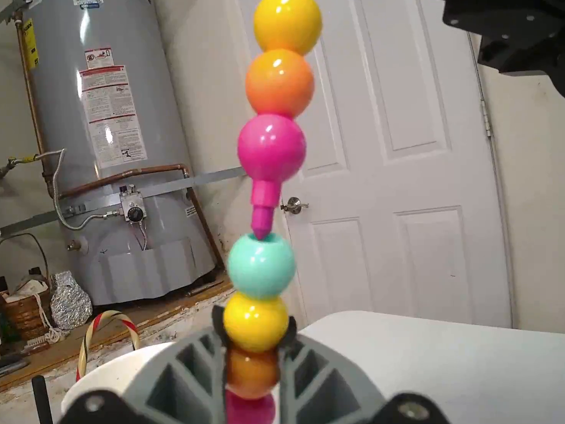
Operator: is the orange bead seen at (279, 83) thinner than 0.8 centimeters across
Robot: no
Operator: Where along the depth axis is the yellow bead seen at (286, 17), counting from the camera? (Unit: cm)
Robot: That's 9.2 centimeters.
